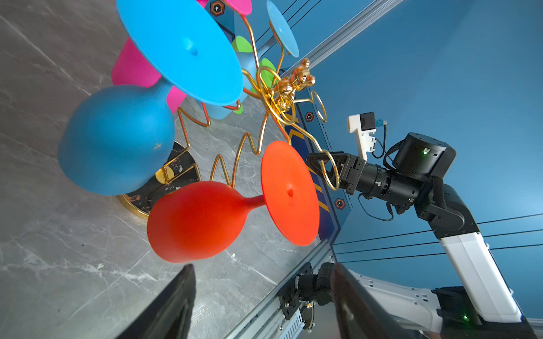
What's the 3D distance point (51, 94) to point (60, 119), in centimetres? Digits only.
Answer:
4.1
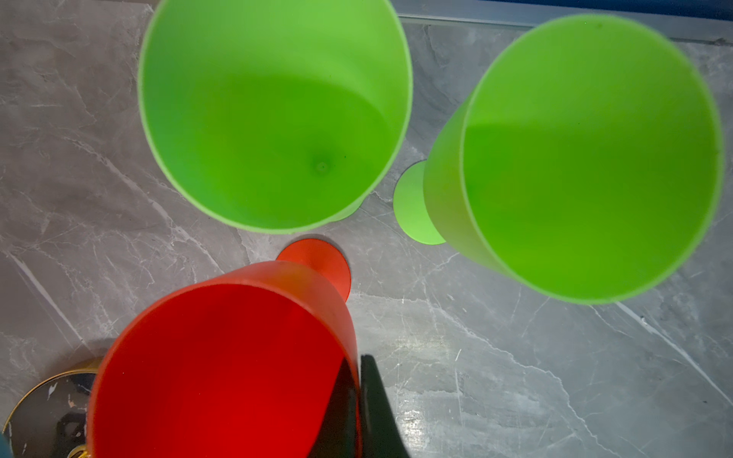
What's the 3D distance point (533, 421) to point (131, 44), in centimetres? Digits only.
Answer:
50.8
